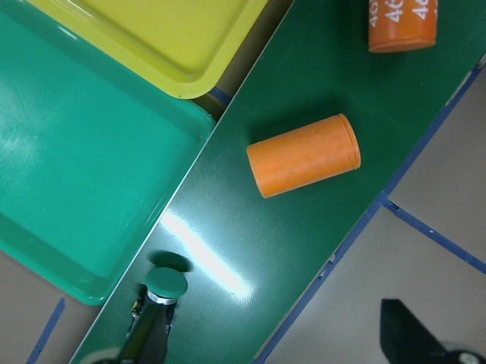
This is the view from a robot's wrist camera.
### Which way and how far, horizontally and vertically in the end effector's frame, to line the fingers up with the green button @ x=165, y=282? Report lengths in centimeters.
It's 8.4 cm to the left and 5.1 cm down.

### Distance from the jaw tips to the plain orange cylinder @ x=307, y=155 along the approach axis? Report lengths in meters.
0.108 m.

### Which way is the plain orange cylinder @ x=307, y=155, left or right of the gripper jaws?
It's right for the plain orange cylinder @ x=307, y=155.

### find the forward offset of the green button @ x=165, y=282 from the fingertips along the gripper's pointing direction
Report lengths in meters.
That'd be 0.156 m.

